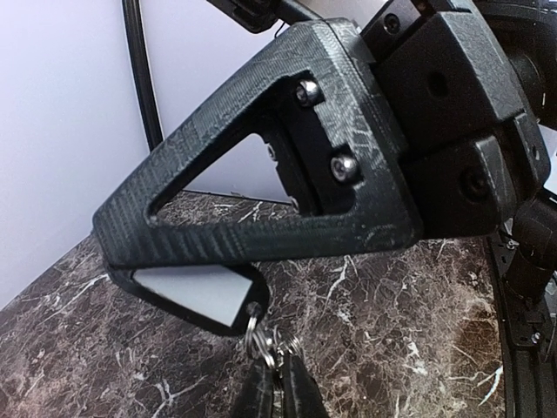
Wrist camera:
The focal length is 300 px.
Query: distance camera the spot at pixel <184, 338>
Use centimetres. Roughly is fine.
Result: 32 centimetres.
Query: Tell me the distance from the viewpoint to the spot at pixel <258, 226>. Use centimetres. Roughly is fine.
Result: 7 centimetres.
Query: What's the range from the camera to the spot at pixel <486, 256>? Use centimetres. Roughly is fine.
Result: 37 centimetres.
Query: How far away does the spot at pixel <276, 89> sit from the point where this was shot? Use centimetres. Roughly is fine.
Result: 7 centimetres.
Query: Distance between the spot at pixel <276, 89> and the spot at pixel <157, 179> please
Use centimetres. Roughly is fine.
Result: 4 centimetres.
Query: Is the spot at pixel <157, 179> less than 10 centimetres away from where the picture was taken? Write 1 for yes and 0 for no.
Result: 1
